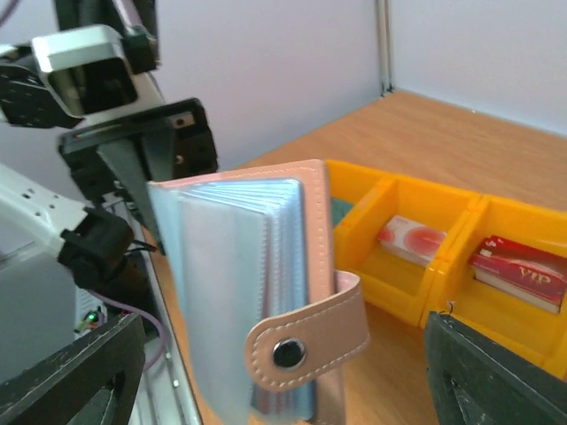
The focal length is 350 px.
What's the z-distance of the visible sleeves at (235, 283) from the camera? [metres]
It's 0.136 m away.
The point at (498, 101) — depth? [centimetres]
Somewhere near 69.5 cm.
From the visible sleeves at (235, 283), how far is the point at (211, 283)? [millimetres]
Straight line: 16 mm.
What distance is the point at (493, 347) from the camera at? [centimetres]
About 7.1 cm.
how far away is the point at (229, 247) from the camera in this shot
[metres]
The point at (229, 247) sits about 0.137 m away.
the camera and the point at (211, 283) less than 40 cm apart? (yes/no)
Yes.
